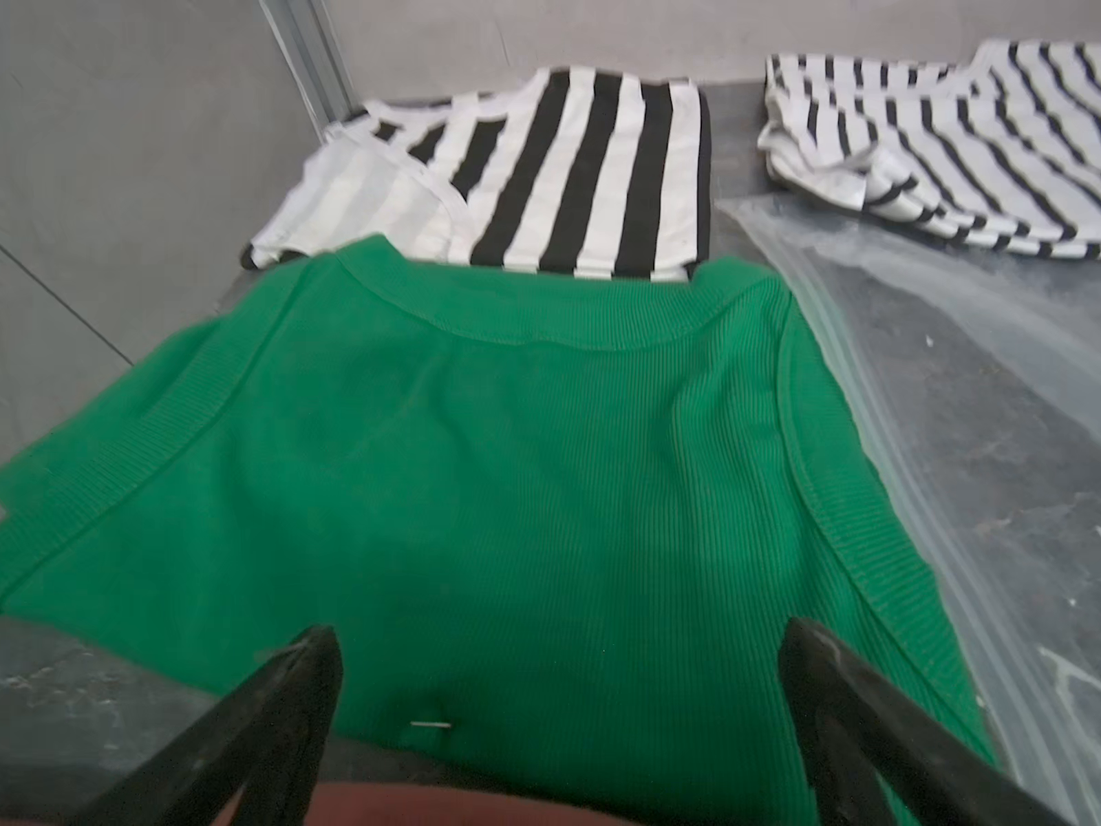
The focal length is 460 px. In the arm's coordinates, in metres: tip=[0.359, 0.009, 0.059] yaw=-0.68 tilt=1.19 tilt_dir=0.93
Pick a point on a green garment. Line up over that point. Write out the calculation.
Green garment: pixel (549, 480)
Where the gripper would land: (572, 701)
Offset right in the image ~ -0.007 m
Offset up in the image ~ 0.063 m
Image right, in the arm's axes = (cos(yaw), sin(yaw)) = (cos(-0.68), sin(-0.68)) = (0.778, -0.629)
Image up, in the arm's axes = (-sin(yaw), cos(yaw)) = (0.629, 0.778)
Move = offset right * image right + offset up * image up = -0.007 * (0.778, -0.629) + 0.063 * (0.629, 0.778) = (0.034, 0.053) m
Goal = tip + move = (0.359, 0.009) + (0.034, 0.053) = (0.393, 0.062) m
Distance to move = sqrt(0.034**2 + 0.053**2) = 0.063 m
Lined up already (within 0.02 m)? 0.063 >= 0.02, so no
